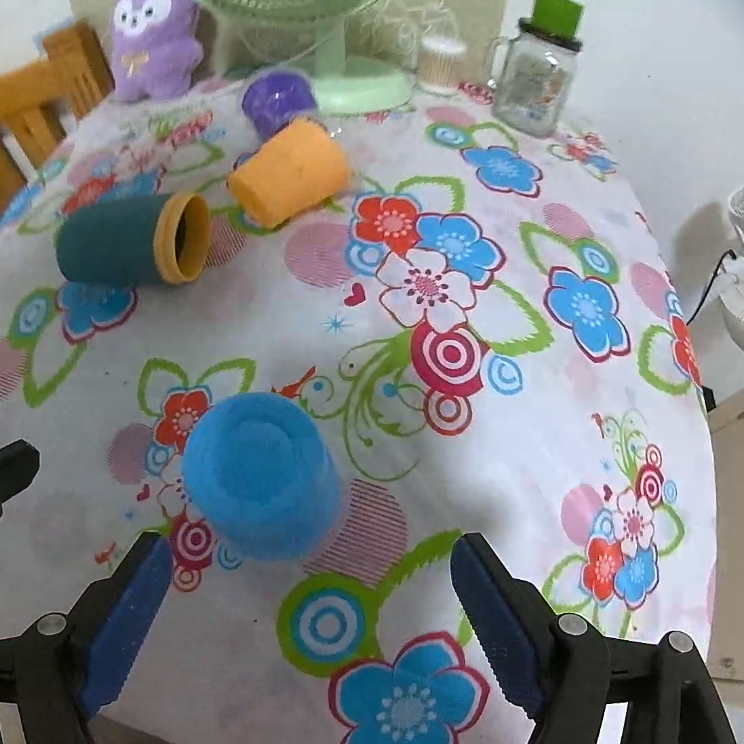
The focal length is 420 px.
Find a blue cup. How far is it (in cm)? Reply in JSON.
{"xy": [259, 473], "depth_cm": 15.0}
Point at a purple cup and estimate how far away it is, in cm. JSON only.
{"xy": [278, 96], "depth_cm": 28.4}
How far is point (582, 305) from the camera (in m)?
0.261
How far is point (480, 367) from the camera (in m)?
0.246
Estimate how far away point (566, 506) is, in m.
0.213
